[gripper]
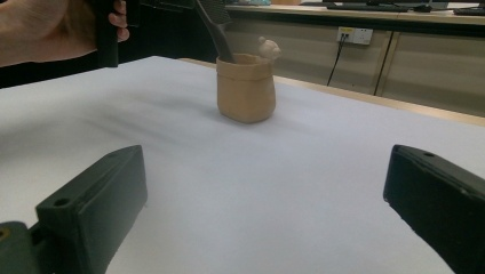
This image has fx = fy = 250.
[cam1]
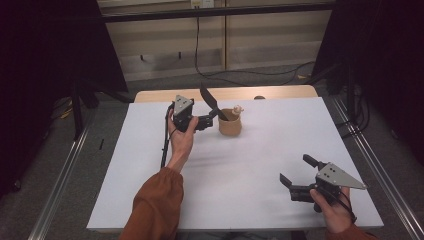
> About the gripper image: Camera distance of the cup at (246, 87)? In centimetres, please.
31.4 centimeters
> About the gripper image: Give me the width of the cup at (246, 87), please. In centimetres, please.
7.5 centimeters
